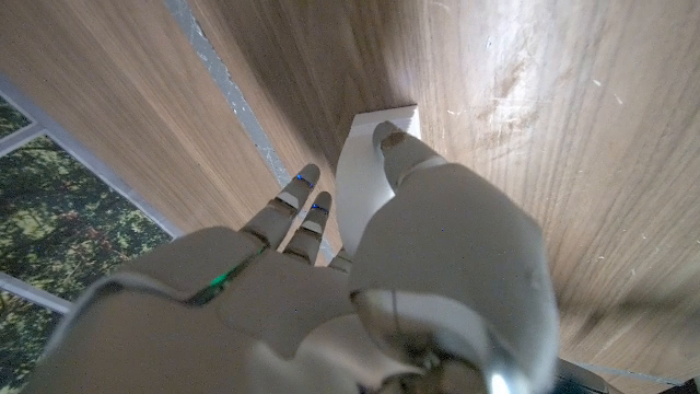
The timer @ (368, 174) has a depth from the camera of 13.8 cm.
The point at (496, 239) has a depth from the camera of 5.6 cm.
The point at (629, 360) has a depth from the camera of 33.3 cm.
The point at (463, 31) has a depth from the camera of 13.3 cm.
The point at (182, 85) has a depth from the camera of 20.5 cm.
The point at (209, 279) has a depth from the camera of 6.2 cm.
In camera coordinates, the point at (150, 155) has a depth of 28.6 cm.
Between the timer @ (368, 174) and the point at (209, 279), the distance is 9.5 cm.
